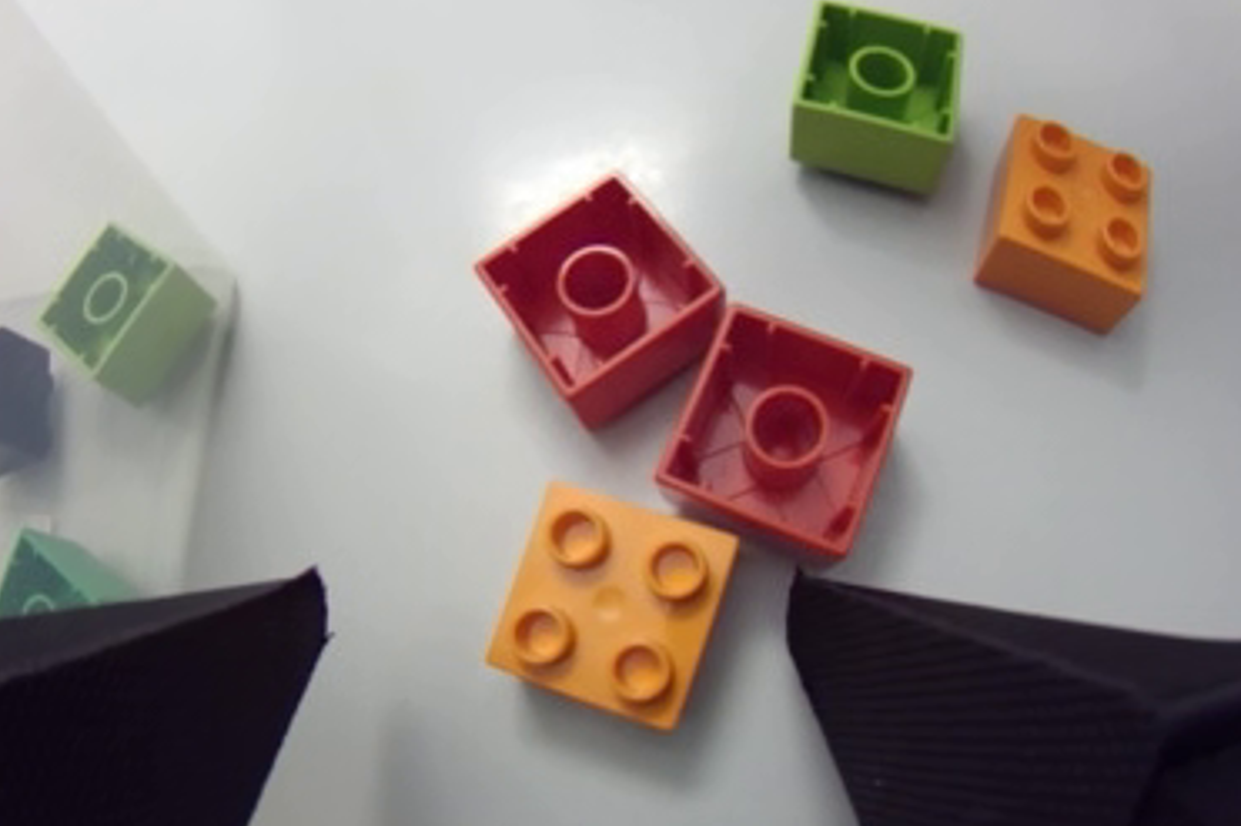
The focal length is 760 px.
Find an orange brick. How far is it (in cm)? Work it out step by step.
Pixel: (610, 606)
Opposite edges: (578, 701), (645, 508)
Apparent size = √((645 - 578)² + (701 - 508)²) = 204 px
True size ≈ 3.1 cm
Distance from the camera = focal length × true size / apparent size = 760 × 3.1 / 204 = 11.5 cm
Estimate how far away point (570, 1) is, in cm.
17.8
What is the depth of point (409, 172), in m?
0.170
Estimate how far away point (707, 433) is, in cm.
12.1
